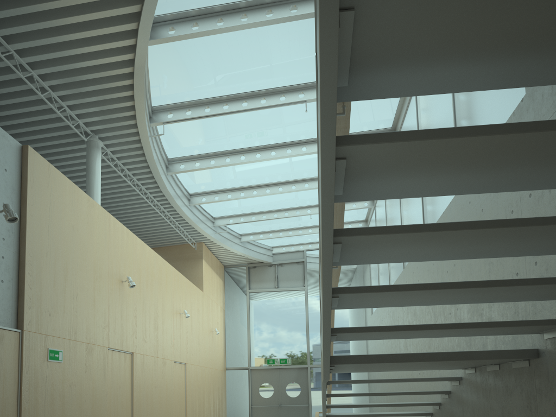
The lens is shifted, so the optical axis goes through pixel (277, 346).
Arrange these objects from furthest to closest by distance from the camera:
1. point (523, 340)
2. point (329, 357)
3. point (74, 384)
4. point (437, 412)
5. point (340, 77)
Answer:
1. point (437, 412)
2. point (74, 384)
3. point (523, 340)
4. point (329, 357)
5. point (340, 77)

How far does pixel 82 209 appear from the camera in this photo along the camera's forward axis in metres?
6.25

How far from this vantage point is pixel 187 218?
35.4ft

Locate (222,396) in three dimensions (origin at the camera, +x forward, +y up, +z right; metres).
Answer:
(14.76, -1.60, -1.78)

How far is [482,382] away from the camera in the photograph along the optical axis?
4.51m

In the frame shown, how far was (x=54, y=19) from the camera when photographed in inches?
190

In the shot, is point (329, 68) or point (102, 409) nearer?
point (329, 68)

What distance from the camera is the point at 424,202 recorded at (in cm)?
673

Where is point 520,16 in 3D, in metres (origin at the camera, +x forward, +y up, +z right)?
(1.25, 0.89, 0.66)

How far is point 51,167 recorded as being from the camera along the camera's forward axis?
18.1ft

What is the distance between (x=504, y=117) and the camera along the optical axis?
3.88 m

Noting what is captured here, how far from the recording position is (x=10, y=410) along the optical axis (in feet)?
15.4

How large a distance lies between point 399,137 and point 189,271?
1176 cm

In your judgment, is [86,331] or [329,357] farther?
[86,331]

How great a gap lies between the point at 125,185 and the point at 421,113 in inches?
219

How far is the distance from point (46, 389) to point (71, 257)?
175 cm

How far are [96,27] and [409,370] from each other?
5.00 m

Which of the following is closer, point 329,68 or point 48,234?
point 329,68

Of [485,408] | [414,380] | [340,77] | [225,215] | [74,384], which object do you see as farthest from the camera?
[225,215]

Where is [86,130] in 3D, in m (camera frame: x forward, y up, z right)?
(6.86, 3.21, -2.85)

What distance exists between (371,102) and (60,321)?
6.09 meters

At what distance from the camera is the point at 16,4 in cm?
463

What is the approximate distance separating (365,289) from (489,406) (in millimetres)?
2559
